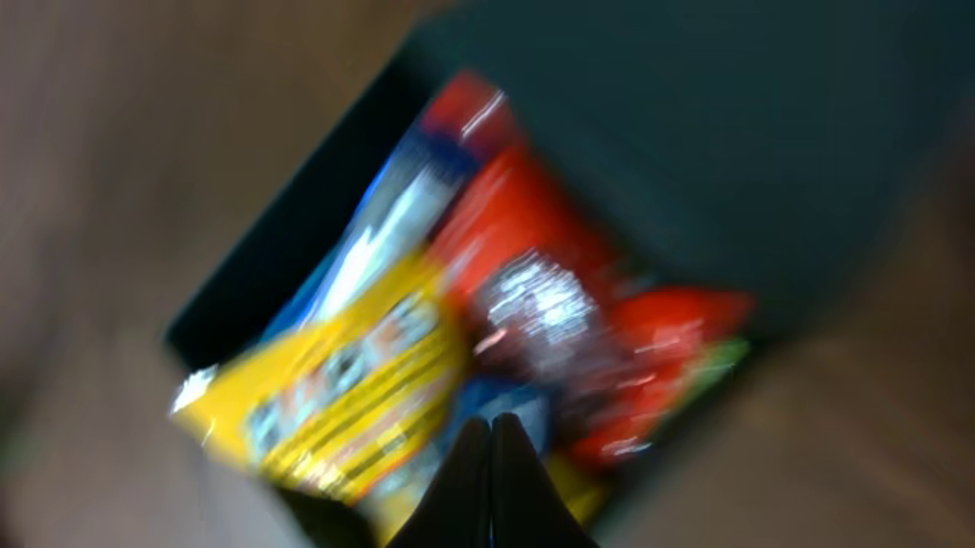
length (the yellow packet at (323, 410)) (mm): 105
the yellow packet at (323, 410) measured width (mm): 65
